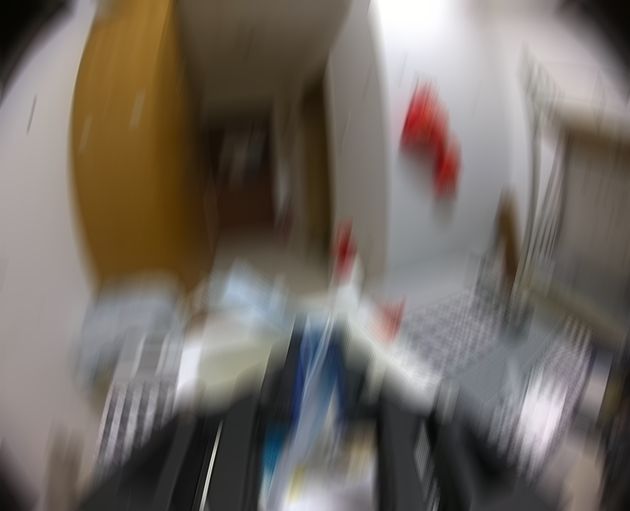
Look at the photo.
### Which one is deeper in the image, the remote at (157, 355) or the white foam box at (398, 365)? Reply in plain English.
That's the remote.

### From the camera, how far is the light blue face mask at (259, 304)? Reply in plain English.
0.136 m or so.

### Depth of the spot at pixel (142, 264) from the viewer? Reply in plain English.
I'd estimate 1.102 m.

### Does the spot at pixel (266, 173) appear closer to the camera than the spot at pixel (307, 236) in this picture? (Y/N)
N

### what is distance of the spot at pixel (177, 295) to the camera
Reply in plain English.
Maybe 1.218 m.

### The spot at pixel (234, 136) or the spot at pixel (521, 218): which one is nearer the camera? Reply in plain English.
Looks like the spot at pixel (521, 218).

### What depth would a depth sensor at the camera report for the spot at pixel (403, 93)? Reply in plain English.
Approximately 1.101 m.

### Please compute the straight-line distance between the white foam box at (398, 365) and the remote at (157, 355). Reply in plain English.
About 0.422 m.

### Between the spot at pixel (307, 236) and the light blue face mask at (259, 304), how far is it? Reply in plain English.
roughly 2.913 m

